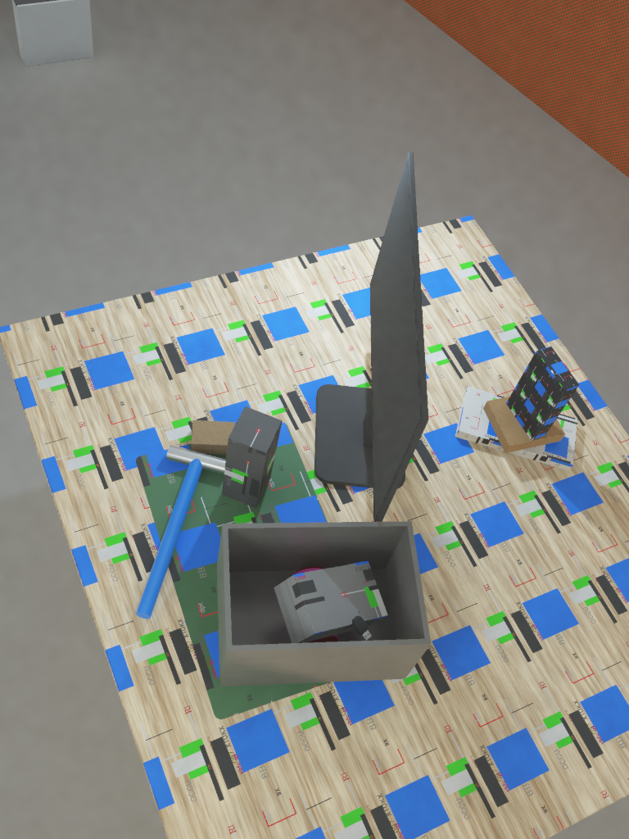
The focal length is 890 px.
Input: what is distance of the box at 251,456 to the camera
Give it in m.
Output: roughly 1.44 metres
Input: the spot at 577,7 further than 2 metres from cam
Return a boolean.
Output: true
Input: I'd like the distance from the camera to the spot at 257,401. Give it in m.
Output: roughly 1.70 metres
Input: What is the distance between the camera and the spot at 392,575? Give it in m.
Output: roughly 1.49 metres
